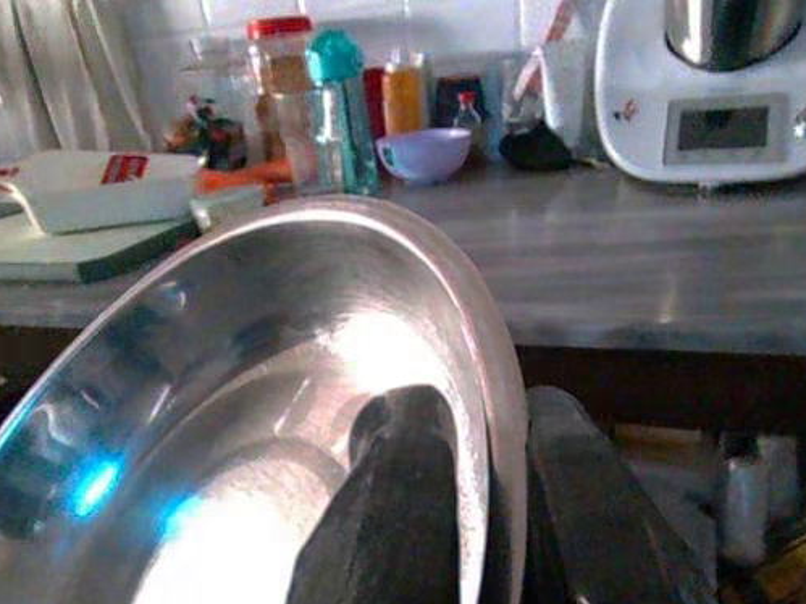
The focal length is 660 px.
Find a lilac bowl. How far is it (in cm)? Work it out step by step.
Pixel: (417, 157)
Opposite edges: (381, 159), (468, 154)
Size in the image = sqrt((468 - 381)^2 + (159 - 154)^2) = 87 px
Real size ≈ 12.2 cm
Depth = focal length * real size / size in the image = 660 * 12.2 / 87 = 92.6 cm
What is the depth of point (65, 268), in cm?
66.3
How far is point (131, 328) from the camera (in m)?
0.180
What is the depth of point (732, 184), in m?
0.721
